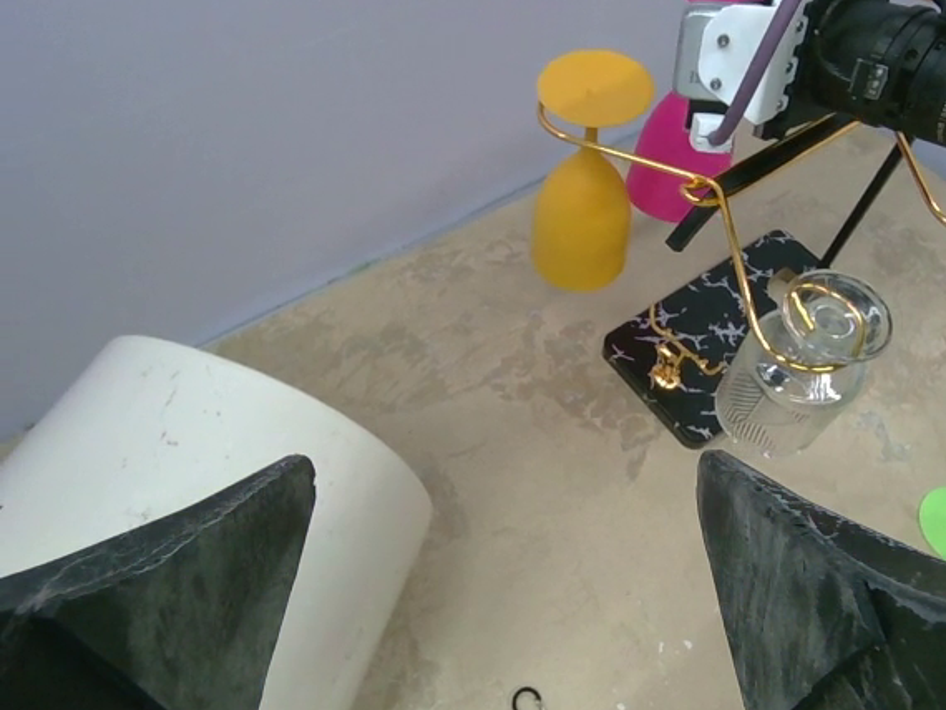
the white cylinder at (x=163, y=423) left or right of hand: left
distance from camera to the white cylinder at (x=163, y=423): 31.6 centimetres
